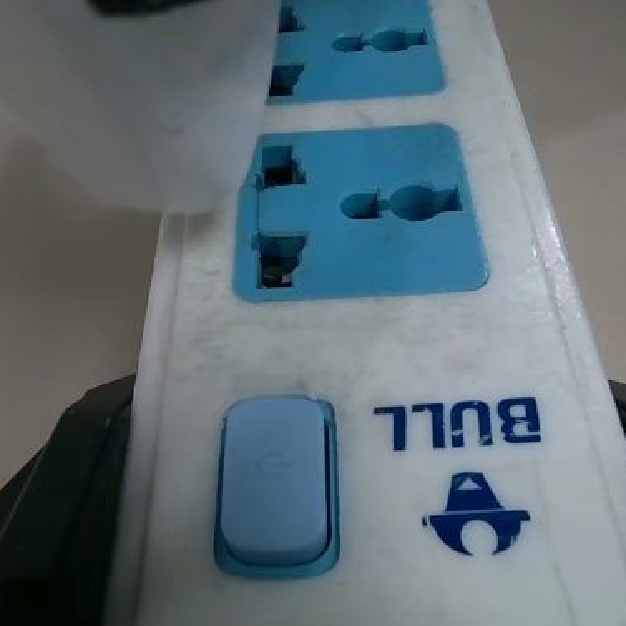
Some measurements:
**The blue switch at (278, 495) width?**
1.2 cm

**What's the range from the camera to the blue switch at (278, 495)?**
6.7 cm

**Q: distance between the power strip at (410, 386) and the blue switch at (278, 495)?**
2.0 cm

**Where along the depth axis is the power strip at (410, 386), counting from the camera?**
7.4 cm

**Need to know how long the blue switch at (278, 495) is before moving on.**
1.9 cm

